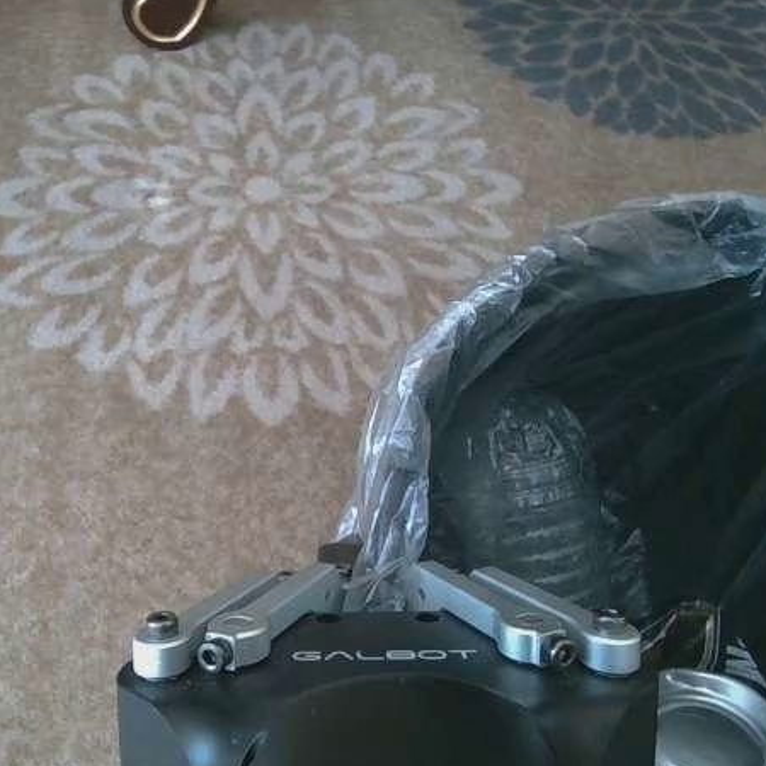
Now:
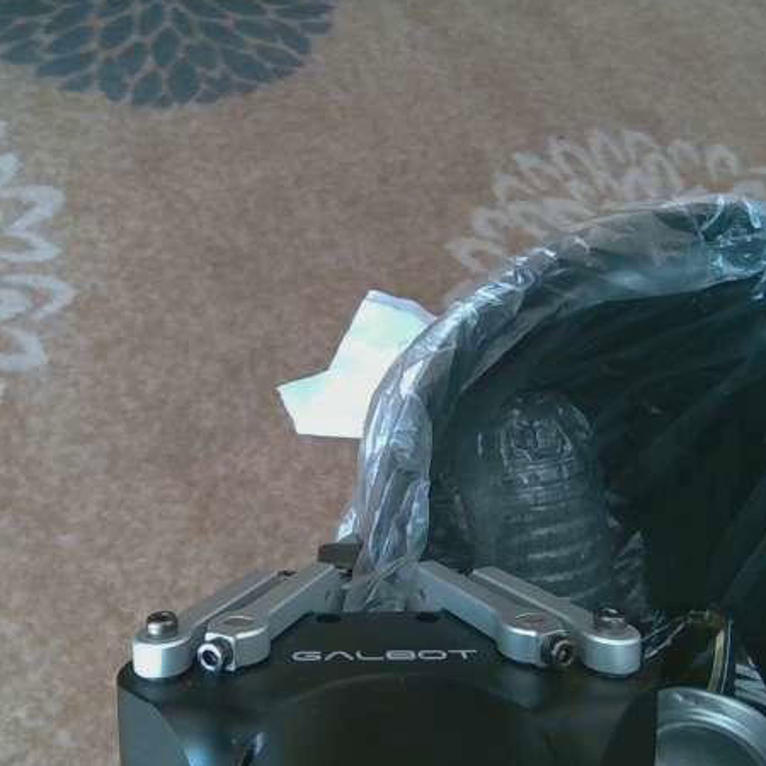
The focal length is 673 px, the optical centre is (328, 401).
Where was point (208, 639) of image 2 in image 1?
moved
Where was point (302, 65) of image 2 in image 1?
[760, 126]
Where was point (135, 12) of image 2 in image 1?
[606, 41]
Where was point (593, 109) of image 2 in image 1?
out of view
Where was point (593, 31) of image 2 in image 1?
out of view
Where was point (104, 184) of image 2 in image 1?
[559, 187]
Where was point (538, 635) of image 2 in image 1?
moved
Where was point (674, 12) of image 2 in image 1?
out of view
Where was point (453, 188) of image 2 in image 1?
out of view
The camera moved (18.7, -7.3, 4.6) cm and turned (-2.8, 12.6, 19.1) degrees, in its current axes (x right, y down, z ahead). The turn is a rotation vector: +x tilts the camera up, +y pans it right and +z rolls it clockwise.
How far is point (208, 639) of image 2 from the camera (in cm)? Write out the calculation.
Match in image 1: it moved, so can't triangulate
Estimated depth ≈ 13.6 cm
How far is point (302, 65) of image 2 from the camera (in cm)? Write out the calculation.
Match in image 1: (760, 126)
Lens distortion: small
Without the rotation = (760, 126) rotated by (2.8, -12.6, -19.1) degrees = (478, 19)
Disparity in x = 478 - 302 = 176 px
Pixels from centre = 478 - 328 = 150 px
Depth = (focal length × move right - pixels from centre × move ahead) / disparity = (673 × 18.7 - 150 × 4.6) / 176 = (12585.1 - 690) / 176 = 11895.1 / 176 = 67.6 cm
